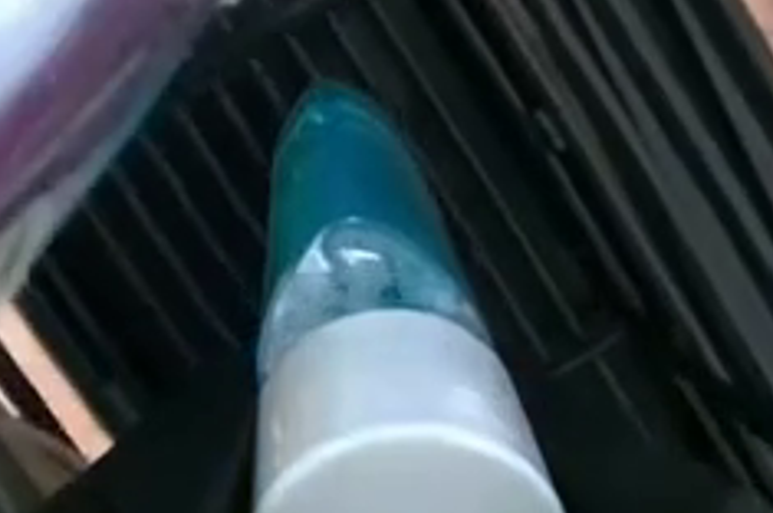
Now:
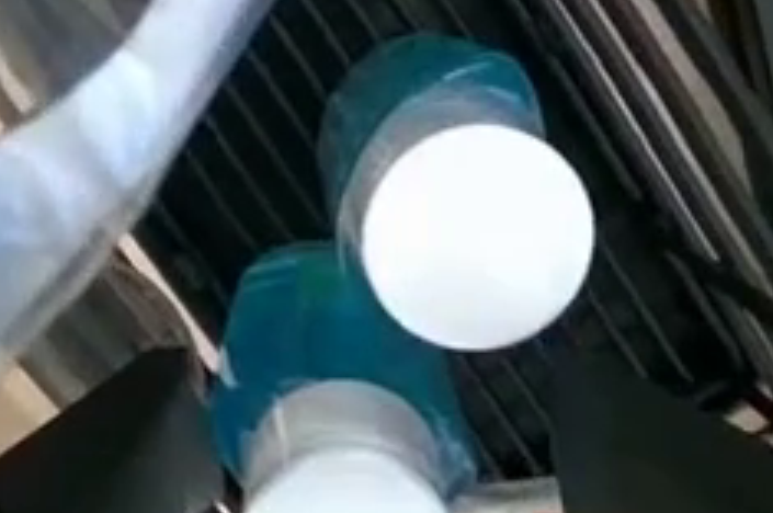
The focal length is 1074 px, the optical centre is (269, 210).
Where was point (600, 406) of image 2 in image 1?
on the gripper
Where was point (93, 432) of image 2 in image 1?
on the gripper
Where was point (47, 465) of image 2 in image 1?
on the gripper
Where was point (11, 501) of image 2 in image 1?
on the gripper
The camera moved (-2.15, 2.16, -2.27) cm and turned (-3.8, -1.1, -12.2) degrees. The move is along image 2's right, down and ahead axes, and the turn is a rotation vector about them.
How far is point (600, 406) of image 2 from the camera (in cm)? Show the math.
Match in image 1: it moves with the camera, so can't triangulate
Depth ≈ 9.1 cm
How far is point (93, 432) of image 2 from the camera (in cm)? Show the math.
Match in image 1: it moves with the camera, so can't triangulate
Depth ≈ 8.4 cm
